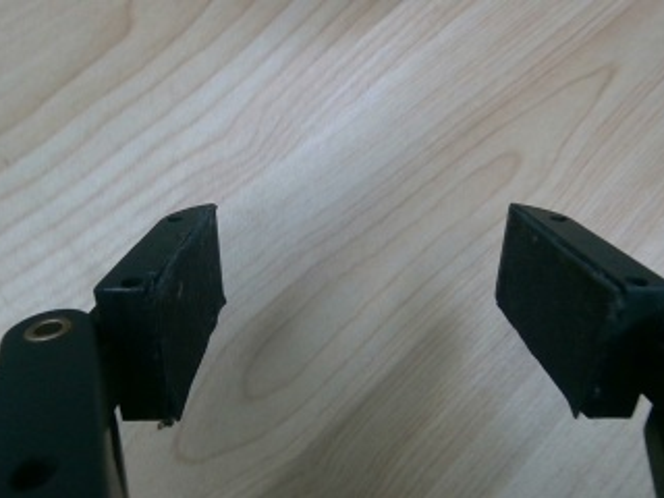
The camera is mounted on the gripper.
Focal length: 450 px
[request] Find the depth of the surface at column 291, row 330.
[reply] From the viewpoint of this photo, the surface at column 291, row 330 is 12.0 centimeters away.
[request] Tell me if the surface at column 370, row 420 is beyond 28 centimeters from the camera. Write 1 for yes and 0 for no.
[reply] 0
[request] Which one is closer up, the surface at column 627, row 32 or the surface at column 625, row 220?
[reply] Of the surface at column 627, row 32 and the surface at column 625, row 220, nearest the camera position is the surface at column 625, row 220.
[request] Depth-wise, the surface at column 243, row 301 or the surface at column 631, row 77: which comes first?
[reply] In the comparison between the surface at column 243, row 301 and the surface at column 631, row 77, the closer to the camera is the surface at column 243, row 301.
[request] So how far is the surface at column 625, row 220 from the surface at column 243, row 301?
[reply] The Euclidean distance from the surface at column 625, row 220 to the surface at column 243, row 301 measures 11.2 centimeters.
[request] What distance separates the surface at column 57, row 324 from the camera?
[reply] Relative to the camera, the surface at column 57, row 324 sits at a depth of 7.2 centimeters.
